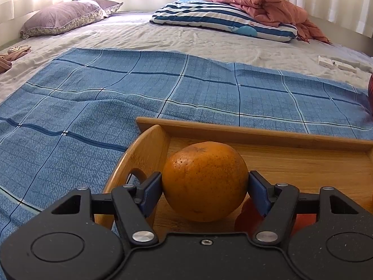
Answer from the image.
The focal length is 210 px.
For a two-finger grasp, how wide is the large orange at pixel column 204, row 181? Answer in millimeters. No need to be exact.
56 millimetres
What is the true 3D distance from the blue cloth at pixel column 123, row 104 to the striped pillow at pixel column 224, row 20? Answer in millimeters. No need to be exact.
775 millimetres
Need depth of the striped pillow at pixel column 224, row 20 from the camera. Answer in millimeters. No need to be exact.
880 millimetres
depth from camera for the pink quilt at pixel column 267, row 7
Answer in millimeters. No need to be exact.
855 millimetres
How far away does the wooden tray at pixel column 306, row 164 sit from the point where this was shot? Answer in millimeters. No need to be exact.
238 millimetres
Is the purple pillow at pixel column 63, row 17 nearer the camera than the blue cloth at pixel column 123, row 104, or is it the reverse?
the blue cloth
